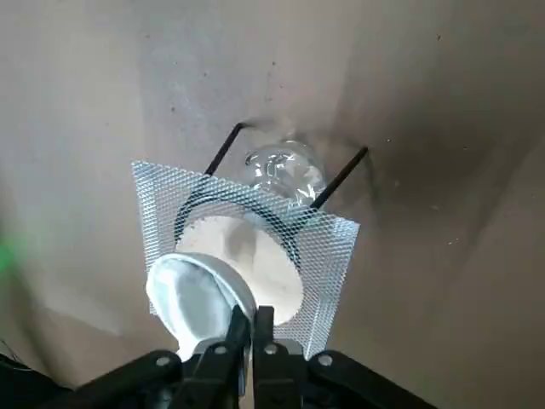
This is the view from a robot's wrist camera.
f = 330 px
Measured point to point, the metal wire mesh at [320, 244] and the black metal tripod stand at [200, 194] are 6.8 cm apart.
